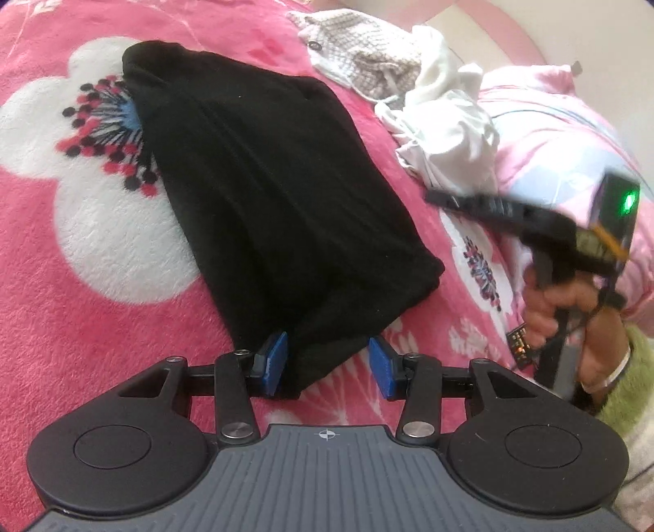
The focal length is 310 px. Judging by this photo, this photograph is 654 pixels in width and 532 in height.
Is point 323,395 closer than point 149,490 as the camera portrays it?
No

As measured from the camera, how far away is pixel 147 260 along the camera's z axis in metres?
0.14

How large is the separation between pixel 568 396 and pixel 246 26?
0.55 metres

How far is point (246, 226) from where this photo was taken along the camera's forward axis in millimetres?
169

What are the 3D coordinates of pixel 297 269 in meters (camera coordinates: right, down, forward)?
(-0.020, -0.001, 0.184)

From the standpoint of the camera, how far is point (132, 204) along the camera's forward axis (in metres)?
0.14

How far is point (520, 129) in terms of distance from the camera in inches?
23.59

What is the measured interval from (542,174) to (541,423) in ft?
2.14

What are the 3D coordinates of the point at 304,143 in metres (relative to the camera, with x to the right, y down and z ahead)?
(-0.021, -0.103, 0.234)

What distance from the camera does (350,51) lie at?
1.494ft

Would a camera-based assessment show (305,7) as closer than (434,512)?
No

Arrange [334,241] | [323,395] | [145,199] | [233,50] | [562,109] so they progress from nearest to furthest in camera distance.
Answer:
[145,199]
[323,395]
[334,241]
[233,50]
[562,109]

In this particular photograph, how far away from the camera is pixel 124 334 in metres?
0.12

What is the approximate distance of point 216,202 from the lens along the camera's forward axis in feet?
0.53

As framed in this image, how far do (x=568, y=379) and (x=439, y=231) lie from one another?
0.858ft

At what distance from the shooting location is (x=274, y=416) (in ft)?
0.49

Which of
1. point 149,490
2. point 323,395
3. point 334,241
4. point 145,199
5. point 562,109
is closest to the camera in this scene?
point 149,490

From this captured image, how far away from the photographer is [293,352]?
0.17 meters

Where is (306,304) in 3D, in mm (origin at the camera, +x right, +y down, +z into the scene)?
(-14, 20, 184)

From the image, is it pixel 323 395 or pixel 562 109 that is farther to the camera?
pixel 562 109

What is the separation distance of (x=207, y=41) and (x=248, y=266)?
0.866ft

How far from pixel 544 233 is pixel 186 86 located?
266 mm

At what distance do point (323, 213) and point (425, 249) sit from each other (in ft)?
0.38
